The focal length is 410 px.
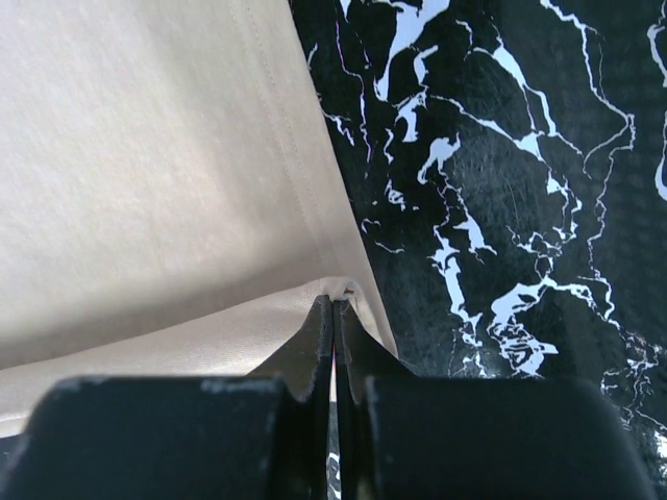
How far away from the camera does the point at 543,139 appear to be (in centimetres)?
15.9

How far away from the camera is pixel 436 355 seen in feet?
0.674

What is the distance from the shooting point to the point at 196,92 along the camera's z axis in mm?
168

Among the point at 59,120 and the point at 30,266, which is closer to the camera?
the point at 59,120

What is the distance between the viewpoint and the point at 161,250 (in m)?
0.199

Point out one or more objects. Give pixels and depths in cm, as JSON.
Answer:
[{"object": "tan t-shirt", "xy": [156, 177], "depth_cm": 18.5}]

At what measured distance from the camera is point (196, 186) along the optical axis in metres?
0.184

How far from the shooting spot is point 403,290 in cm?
19.3

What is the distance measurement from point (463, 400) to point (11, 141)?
232 millimetres

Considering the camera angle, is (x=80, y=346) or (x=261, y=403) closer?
(x=261, y=403)

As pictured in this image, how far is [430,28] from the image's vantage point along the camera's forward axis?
0.149 metres

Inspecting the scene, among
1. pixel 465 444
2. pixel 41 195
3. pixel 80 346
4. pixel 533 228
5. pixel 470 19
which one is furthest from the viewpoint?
pixel 80 346

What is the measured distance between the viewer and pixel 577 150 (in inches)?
6.25

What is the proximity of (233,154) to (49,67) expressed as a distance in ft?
0.283

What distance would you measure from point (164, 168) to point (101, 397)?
168 millimetres

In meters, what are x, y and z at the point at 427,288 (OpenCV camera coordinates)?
(0.042, 0.016, 0.191)

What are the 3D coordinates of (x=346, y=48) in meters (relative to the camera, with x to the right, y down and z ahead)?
(0.003, -0.079, 0.155)

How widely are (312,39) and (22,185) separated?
157mm
